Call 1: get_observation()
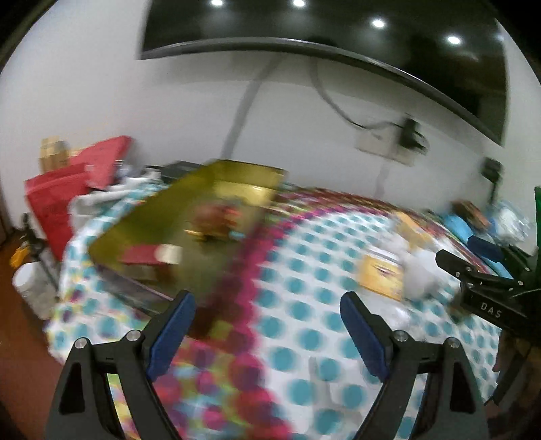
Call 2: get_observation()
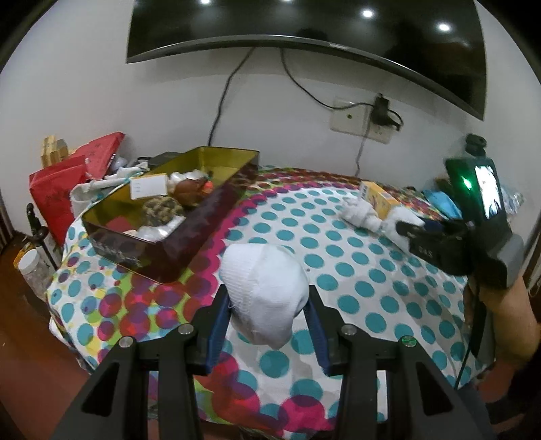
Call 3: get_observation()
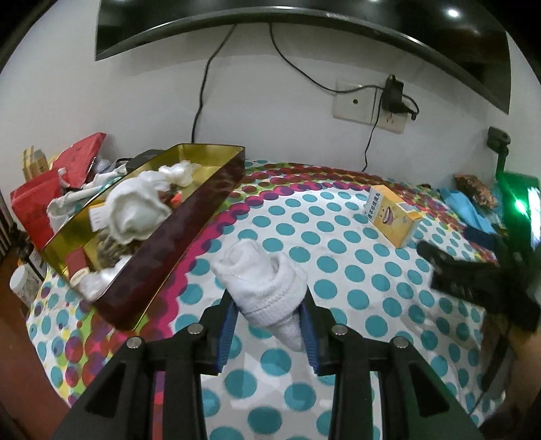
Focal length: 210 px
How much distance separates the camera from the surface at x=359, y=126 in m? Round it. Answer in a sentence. The surface at x=359, y=126 has a depth from the camera of 0.37 m.
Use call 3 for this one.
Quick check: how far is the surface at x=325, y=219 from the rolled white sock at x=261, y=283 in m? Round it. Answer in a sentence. The estimated distance from the rolled white sock at x=261, y=283 to the surface at x=325, y=219 is 0.22 m.
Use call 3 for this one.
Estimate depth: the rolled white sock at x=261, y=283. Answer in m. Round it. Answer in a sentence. The depth of the rolled white sock at x=261, y=283 is 0.09 m.
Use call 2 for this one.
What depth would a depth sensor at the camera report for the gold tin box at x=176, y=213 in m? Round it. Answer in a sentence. The distance from the camera to the gold tin box at x=176, y=213 comes out to 0.23 m.
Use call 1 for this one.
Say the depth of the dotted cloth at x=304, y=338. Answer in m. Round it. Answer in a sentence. The distance from the camera to the dotted cloth at x=304, y=338 is 0.17 m.
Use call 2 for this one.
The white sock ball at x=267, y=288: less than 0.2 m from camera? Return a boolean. true
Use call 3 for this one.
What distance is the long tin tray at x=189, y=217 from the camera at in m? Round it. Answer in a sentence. The camera is separated from the long tin tray at x=189, y=217 by 0.22 m.
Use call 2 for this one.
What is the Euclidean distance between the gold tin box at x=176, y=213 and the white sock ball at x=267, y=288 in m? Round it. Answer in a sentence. distance from the gold tin box at x=176, y=213 to the white sock ball at x=267, y=288 is roughly 0.17 m
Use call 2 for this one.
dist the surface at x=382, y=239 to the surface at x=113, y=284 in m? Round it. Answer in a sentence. The distance from the surface at x=382, y=239 to the surface at x=113, y=284 is 0.37 m.
